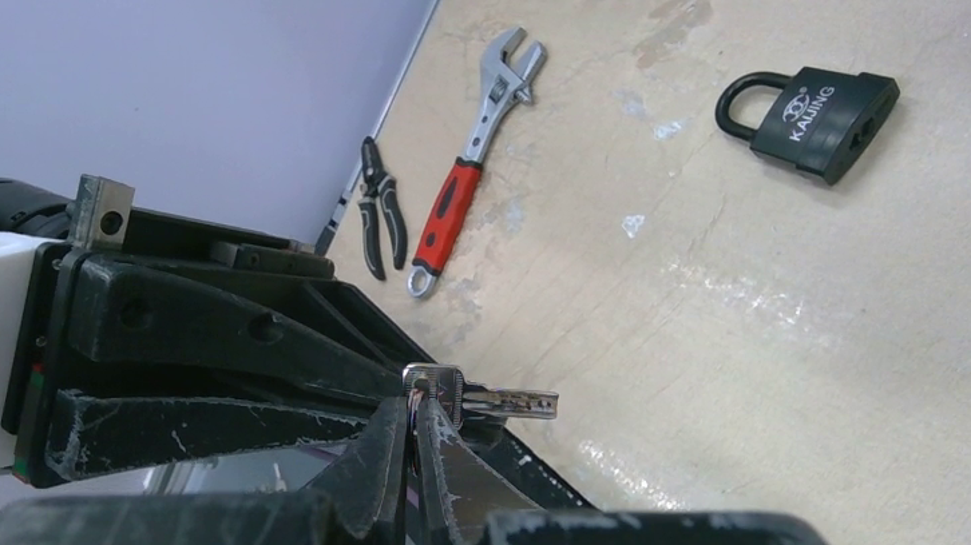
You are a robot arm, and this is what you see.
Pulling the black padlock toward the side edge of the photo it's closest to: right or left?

right

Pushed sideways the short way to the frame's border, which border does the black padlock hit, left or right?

right

